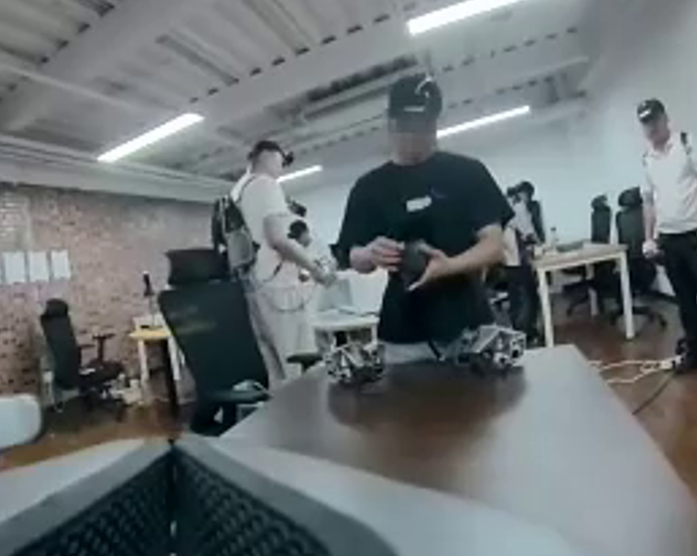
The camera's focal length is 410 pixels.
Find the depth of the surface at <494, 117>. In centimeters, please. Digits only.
501.0

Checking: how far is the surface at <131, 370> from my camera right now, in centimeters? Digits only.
438.4

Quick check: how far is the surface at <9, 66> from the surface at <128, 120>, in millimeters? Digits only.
2105

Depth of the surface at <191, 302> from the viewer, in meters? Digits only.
1.605

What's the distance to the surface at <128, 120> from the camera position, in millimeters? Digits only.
3699

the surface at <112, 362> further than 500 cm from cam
no

